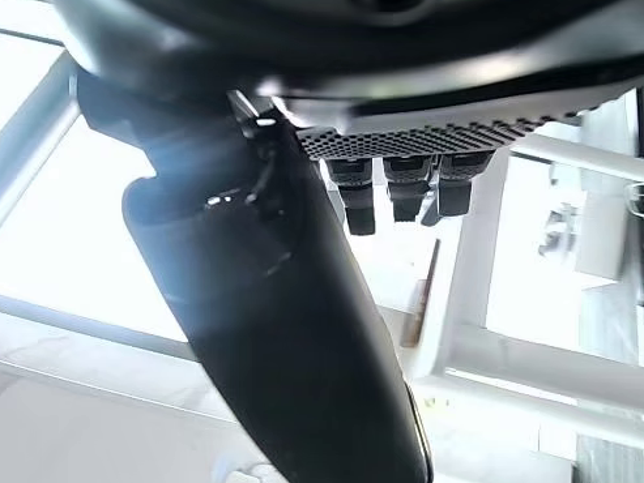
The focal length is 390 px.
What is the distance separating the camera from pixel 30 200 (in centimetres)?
125.6

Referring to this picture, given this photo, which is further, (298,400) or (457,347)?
(457,347)

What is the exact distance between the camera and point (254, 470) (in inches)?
32.00

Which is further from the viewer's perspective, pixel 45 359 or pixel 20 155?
pixel 20 155

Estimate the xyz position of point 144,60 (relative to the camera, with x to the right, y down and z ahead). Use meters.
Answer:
(-0.022, -0.023, 0.053)

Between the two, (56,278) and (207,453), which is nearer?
(207,453)

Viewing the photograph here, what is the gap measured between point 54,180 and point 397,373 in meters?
1.49

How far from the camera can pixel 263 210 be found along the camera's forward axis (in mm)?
63

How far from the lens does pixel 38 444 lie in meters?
0.81

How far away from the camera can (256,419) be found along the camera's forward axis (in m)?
0.07

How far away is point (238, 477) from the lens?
811 millimetres

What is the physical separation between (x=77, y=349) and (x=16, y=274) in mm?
385

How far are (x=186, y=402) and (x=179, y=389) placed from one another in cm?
3.4

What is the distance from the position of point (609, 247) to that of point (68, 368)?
4.753ft

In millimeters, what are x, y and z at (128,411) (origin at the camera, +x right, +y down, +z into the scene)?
(-399, 355, 844)

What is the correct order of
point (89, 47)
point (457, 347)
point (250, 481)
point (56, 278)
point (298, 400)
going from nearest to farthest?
point (89, 47) < point (298, 400) < point (457, 347) < point (250, 481) < point (56, 278)

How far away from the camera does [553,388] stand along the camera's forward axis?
1.392 feet

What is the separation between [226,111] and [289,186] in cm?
1.4

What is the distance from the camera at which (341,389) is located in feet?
0.24

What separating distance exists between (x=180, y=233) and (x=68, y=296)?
1.28 meters

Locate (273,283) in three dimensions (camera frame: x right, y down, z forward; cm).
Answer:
(-0.8, 0.7, 6.8)

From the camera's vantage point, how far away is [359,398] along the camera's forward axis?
7.5 cm

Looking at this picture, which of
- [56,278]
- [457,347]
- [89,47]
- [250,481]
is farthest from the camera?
[56,278]
